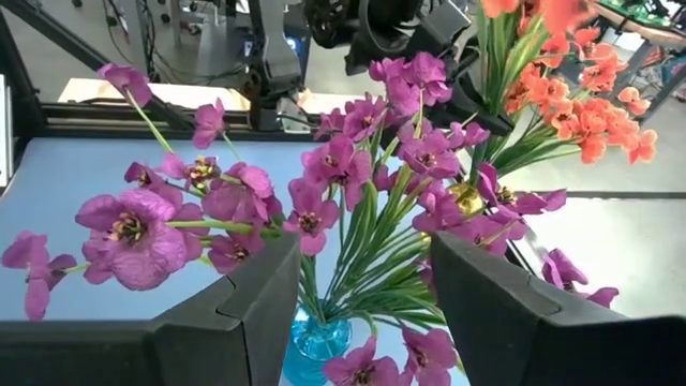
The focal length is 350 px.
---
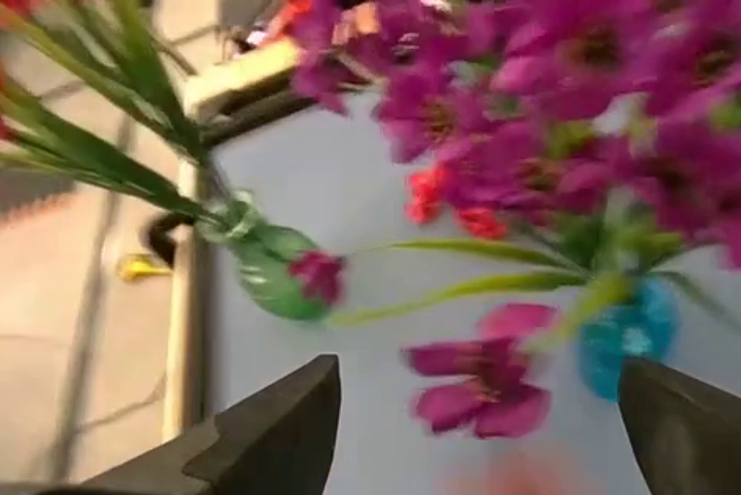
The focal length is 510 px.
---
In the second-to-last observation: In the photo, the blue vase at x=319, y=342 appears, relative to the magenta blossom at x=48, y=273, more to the right.
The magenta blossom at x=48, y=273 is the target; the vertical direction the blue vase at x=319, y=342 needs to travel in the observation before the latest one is up.
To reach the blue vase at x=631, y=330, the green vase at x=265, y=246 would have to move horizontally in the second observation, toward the right.
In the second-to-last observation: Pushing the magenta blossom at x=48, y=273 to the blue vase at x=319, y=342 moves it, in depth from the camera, farther
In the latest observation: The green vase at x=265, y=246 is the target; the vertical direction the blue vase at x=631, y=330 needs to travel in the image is up.
